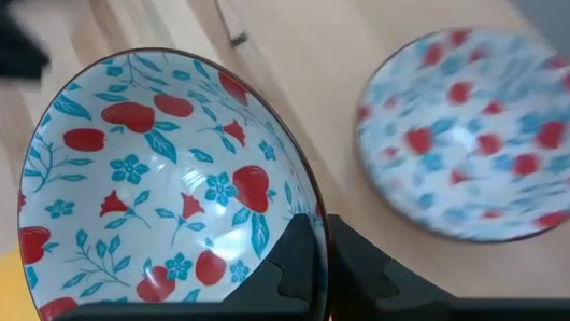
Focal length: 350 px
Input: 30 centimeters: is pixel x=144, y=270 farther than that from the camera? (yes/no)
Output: no
